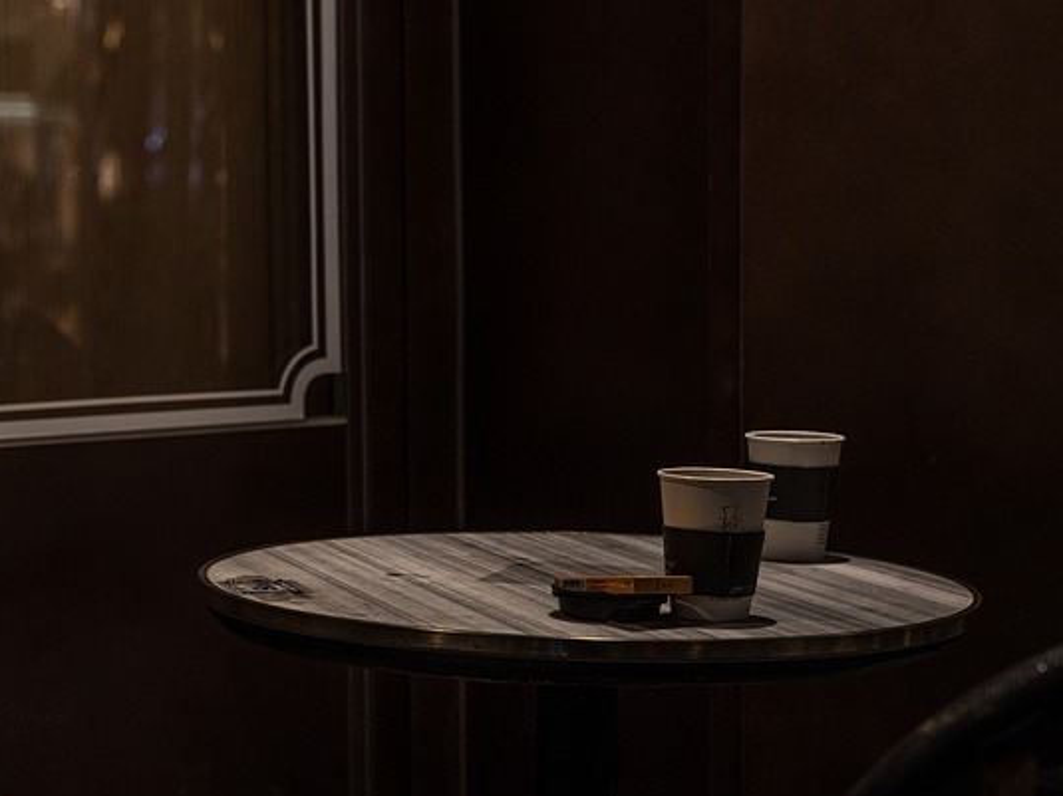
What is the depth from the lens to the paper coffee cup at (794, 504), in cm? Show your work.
Opposite edges: (794, 430), (794, 562)
Physical size parallel to the image plane: about 10.4 cm
Apparent size = 562 - 430 = 132 px
Focal length: about 3350 px
Depth = focal length * physical size / apparent size = 3350 * 10.4 / 132 = 263.9 cm
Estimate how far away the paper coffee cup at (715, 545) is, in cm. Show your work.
Opposite edges: (715, 467), (715, 623)
Physical size parallel to the image plane: about 11.1 cm
Apparent size = 623 - 467 = 156 px
Depth = focal length * physical size / apparent size = 3350 * 11.1 / 156 = 238.4 cm
